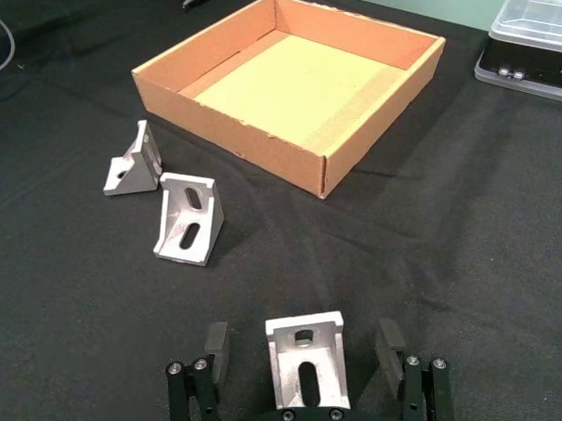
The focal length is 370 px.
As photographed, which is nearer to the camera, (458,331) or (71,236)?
(458,331)

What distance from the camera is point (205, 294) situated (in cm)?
22.2

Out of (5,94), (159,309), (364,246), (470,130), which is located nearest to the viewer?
(159,309)

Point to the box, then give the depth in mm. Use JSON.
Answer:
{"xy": [230, 116], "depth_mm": 268}

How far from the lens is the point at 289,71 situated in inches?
14.88

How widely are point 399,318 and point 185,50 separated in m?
0.300

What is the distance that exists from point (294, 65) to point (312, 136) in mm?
117

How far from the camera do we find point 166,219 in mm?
239

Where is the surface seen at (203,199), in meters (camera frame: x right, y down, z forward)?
(-0.050, -0.007, 0.237)

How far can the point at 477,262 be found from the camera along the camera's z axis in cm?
23.3

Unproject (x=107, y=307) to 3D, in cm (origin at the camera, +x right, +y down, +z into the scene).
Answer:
(-10.5, 5.9, 21.9)

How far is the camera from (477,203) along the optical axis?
0.264 m

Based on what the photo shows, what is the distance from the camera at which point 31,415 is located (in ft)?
0.597

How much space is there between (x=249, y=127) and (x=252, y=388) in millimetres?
169

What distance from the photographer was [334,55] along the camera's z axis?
1.301ft

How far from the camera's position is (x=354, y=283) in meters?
0.225

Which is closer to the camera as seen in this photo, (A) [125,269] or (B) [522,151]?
(A) [125,269]

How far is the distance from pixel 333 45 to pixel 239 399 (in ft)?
1.195
